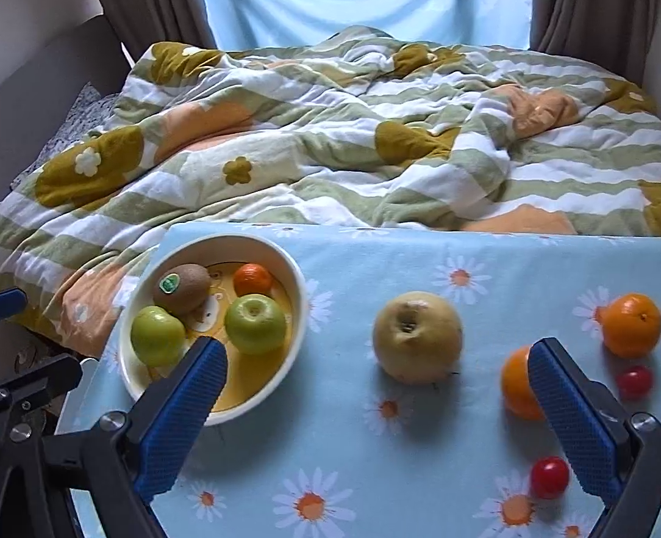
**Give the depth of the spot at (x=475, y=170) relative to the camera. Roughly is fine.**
58 centimeters

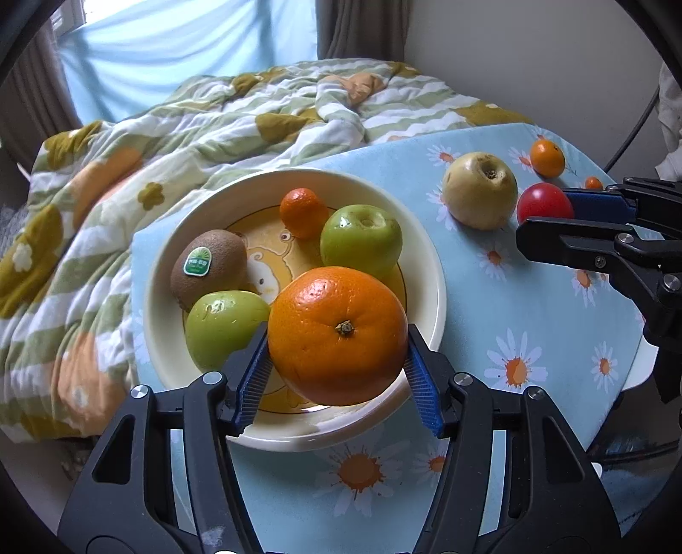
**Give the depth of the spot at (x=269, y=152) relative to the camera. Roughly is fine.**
57 centimeters

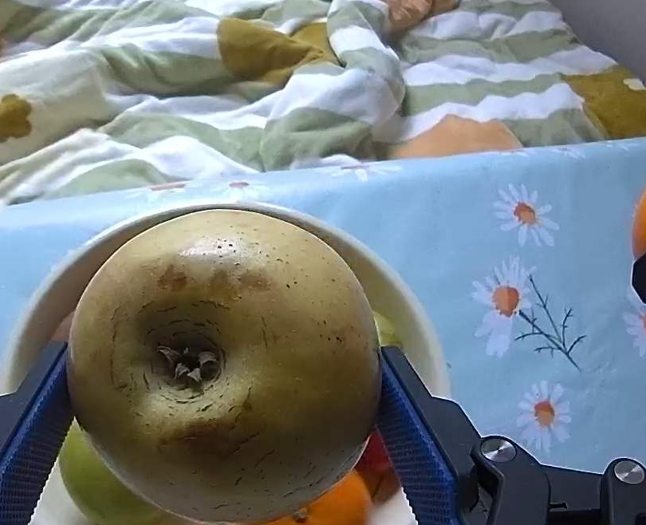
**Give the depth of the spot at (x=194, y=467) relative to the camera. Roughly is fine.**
8 centimeters

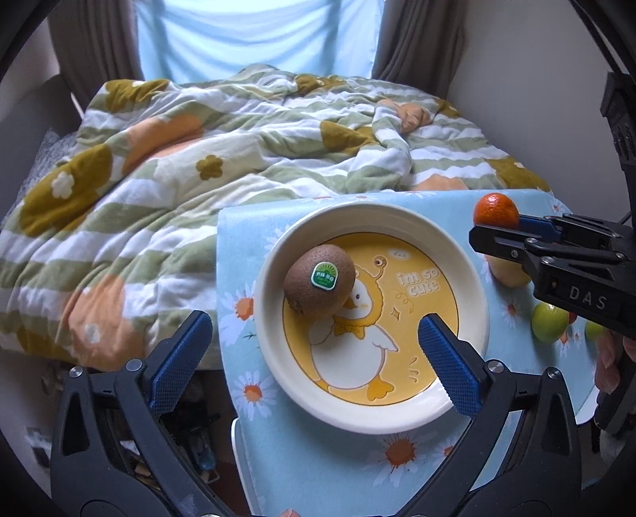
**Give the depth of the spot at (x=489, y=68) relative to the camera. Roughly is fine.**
73 centimeters

